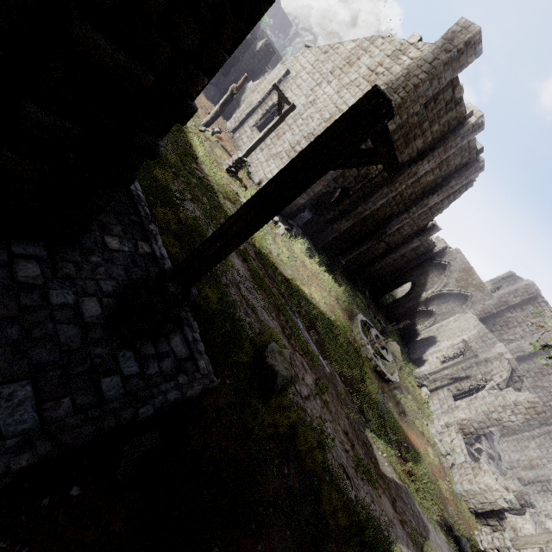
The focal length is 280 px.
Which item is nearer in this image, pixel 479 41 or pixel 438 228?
pixel 479 41

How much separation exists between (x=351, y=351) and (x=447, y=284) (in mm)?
21492

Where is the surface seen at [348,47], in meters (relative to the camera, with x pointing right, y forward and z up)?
(4.33, 16.59, 13.72)

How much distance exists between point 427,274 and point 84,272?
105 ft

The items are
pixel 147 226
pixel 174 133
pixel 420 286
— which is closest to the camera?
pixel 147 226

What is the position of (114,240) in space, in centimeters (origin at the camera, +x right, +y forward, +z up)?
(-312, 532, 69)

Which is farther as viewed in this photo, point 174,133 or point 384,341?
point 384,341

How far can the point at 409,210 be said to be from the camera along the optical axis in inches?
825

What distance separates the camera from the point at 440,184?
20.0 m

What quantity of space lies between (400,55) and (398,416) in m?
18.1

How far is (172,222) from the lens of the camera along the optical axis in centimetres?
823

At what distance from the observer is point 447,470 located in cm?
1398

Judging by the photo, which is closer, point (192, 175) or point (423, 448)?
point (192, 175)

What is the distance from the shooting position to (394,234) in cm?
2391

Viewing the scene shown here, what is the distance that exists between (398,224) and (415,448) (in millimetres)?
15676

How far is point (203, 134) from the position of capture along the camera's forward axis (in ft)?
52.3

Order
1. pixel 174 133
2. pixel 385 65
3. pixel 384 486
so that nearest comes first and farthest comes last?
pixel 384 486 → pixel 174 133 → pixel 385 65

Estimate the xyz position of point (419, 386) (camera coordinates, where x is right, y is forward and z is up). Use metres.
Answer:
(11.39, 21.89, -8.79)

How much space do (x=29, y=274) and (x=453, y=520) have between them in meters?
16.8

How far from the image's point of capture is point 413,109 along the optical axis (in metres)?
13.8

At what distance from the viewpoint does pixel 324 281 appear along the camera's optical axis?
17.4 metres

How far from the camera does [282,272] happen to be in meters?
12.9

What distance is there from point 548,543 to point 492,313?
72.2 feet
